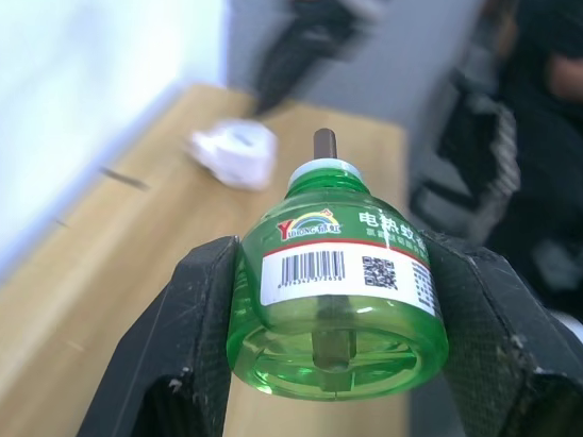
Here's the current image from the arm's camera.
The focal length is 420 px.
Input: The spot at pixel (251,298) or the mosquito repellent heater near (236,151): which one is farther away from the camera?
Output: the mosquito repellent heater near (236,151)
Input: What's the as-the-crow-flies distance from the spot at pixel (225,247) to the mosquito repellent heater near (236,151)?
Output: around 0.314 metres
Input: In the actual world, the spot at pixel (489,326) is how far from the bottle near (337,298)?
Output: around 0.024 metres
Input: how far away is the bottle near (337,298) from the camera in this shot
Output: around 0.066 metres
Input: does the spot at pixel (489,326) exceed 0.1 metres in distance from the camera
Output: no
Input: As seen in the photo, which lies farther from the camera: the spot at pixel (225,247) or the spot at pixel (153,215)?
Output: the spot at pixel (153,215)
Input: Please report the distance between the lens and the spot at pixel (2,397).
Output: around 0.241 metres
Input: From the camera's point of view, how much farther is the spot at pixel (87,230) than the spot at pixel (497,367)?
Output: around 0.280 metres
